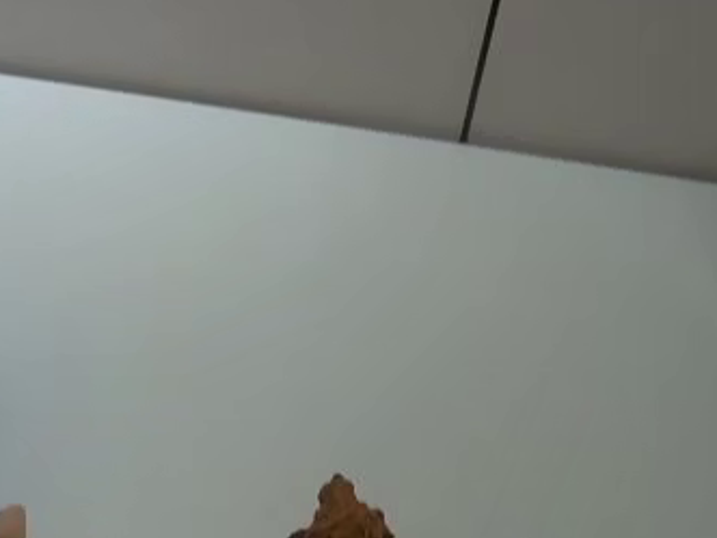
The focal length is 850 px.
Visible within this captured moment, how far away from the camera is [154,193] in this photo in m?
0.440

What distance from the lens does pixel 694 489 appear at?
33.4 centimetres

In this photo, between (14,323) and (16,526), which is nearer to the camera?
(16,526)

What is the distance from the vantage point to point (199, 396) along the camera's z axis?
1.102 ft

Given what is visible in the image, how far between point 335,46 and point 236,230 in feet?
0.472

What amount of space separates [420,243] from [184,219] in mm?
119

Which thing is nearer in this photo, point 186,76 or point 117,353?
point 117,353

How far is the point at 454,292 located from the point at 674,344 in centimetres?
10.6

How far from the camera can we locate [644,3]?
1.582ft

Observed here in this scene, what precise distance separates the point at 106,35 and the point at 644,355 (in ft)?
1.151

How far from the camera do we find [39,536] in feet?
0.901

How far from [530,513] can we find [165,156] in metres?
0.276

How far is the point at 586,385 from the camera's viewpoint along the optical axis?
1.228 ft

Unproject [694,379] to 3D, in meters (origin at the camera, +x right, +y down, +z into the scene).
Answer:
(0.152, 0.050, 0.387)

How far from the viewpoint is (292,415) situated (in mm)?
335

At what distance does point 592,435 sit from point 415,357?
8.1cm

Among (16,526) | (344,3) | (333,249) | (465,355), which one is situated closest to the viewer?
(16,526)

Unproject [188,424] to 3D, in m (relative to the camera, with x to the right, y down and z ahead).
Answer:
(-0.066, 0.060, 0.324)

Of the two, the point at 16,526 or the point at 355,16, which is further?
the point at 355,16

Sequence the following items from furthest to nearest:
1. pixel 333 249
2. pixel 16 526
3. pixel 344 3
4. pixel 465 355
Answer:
pixel 344 3, pixel 333 249, pixel 465 355, pixel 16 526

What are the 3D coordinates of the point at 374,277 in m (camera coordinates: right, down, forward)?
(0.007, 0.005, 0.412)

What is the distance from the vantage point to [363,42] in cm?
50.6

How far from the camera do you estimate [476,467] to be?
0.327 metres
